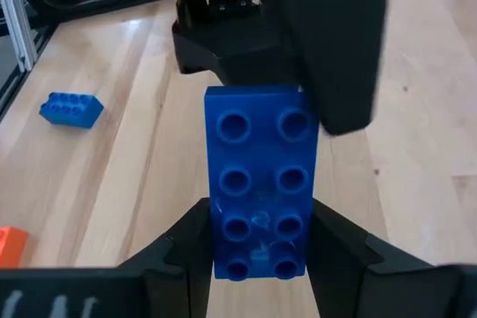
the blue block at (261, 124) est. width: 3.0 centimeters
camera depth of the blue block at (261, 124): 7.8 centimeters
